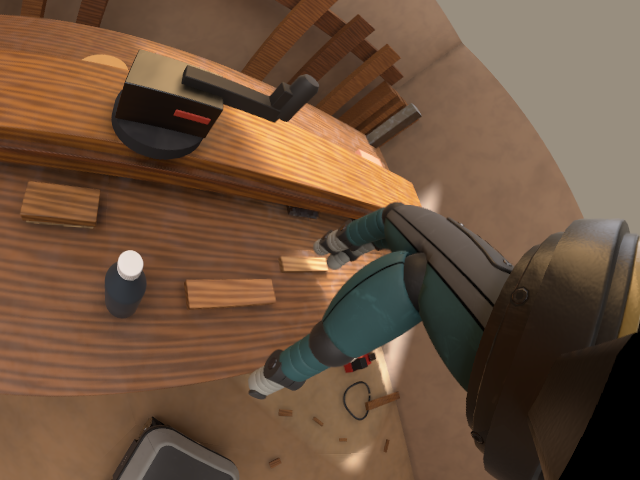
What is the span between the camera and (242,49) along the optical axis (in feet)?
4.658

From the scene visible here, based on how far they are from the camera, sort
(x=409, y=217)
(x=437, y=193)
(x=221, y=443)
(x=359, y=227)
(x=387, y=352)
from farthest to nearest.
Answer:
(x=387, y=352)
(x=437, y=193)
(x=221, y=443)
(x=359, y=227)
(x=409, y=217)

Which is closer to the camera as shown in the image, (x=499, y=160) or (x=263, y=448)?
(x=263, y=448)

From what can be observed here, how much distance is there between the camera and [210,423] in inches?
38.48

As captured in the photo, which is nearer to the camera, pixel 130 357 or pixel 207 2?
pixel 130 357

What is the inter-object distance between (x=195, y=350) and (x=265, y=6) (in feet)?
5.716

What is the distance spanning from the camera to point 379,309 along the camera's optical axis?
0.249ft

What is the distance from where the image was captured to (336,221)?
2.682 ft

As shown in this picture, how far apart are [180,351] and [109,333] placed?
0.120 m

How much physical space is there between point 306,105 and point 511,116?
142.2 cm

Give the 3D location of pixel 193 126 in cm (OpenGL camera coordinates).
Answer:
(-20.1, 18.0, -37.6)

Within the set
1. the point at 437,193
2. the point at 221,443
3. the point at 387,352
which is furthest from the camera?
the point at 387,352

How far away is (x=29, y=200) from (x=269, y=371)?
0.460 metres

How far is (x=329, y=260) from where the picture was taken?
18.7 centimetres

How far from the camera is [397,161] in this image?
2.043 metres

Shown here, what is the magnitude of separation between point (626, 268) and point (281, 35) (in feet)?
5.113

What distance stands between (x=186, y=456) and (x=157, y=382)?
2.226 ft

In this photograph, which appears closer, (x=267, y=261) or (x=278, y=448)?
(x=267, y=261)

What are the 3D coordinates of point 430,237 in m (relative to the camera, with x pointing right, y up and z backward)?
(0.034, 0.001, -0.079)

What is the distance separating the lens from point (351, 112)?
188.7 centimetres

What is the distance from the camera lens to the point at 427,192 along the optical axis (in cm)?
185.2

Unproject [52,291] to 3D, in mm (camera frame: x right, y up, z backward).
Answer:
(-395, -76, -259)

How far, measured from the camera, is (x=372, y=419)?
162.4cm
